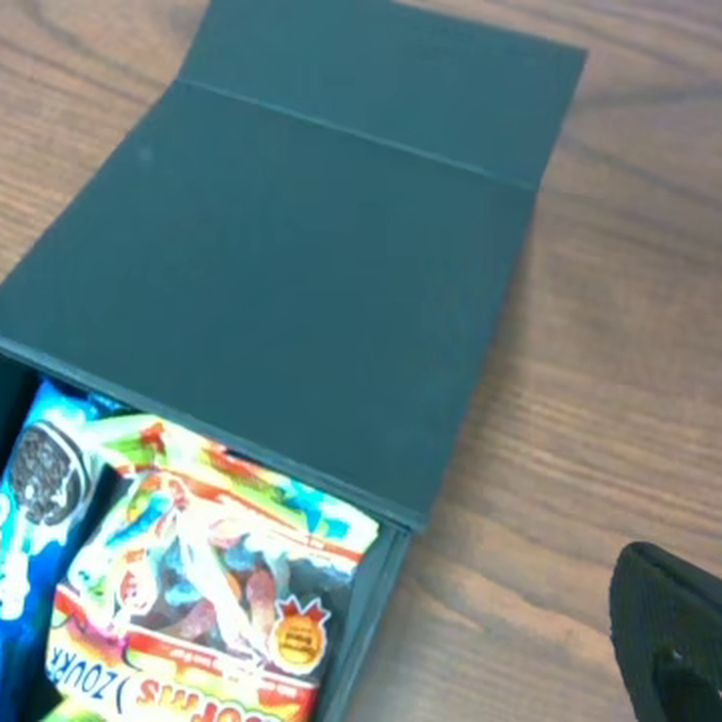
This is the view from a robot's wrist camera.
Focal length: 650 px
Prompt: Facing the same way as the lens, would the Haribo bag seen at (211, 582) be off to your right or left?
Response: left

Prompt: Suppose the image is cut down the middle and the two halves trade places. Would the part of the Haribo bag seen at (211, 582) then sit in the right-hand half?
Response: yes

